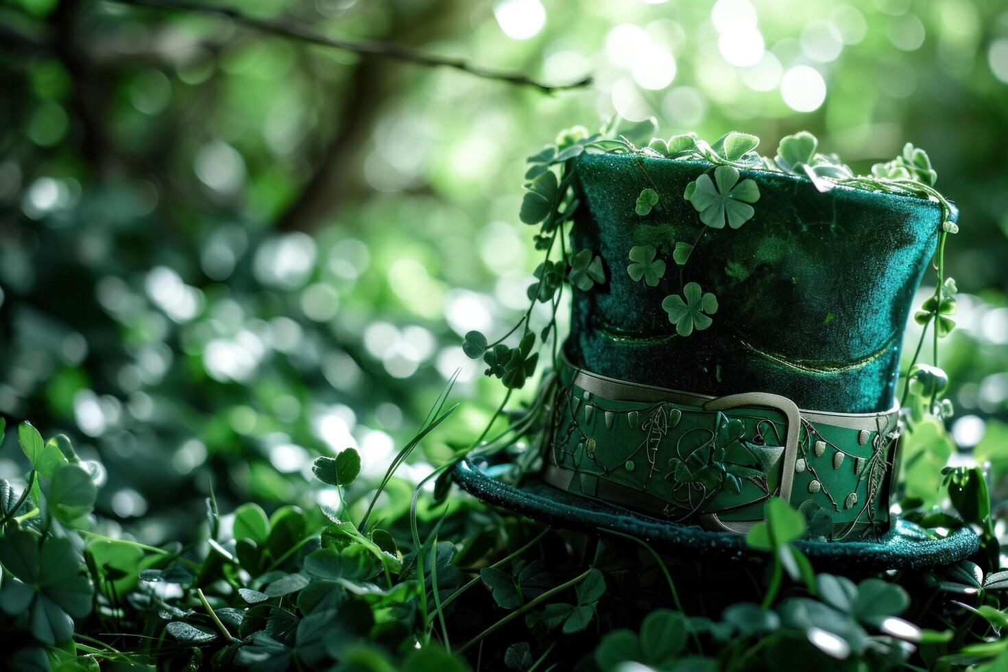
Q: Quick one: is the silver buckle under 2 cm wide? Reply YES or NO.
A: NO
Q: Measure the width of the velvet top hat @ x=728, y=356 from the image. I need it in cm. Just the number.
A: 17.6
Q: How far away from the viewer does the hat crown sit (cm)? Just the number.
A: 34.0
